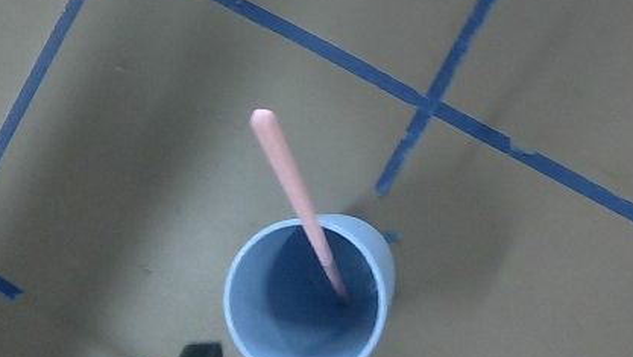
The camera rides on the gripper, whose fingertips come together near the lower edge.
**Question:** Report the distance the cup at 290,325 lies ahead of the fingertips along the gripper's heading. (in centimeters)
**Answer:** 22.0 cm

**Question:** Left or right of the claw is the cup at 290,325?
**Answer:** Left

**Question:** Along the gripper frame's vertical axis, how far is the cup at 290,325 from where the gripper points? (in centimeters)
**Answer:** Down: 9.2 cm

